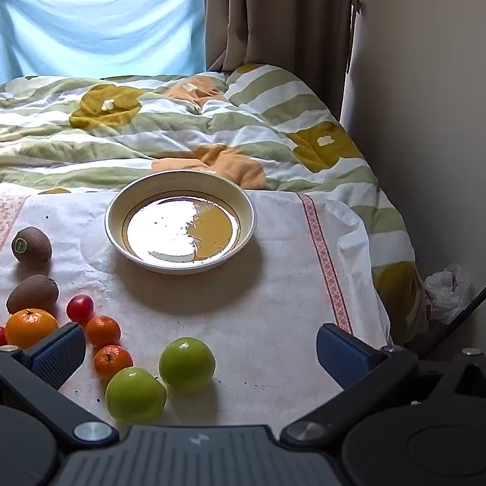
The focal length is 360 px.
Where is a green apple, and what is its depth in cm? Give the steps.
Position in the image: (186, 359)
Edges: (167, 345), (206, 384)
Apparent size = √((206 - 167)² + (384 - 345)²) = 55 px
Actual size ≈ 5.2 cm
Distance = focal length × actual size / apparent size = 360 × 5.2 / 55 = 34.0 cm
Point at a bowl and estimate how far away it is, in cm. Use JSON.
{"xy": [188, 186], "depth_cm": 55.0}
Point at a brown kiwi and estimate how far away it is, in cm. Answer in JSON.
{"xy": [37, 291], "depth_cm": 38.6}
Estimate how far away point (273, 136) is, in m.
0.97
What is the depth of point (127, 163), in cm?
90.9
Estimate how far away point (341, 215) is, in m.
0.51
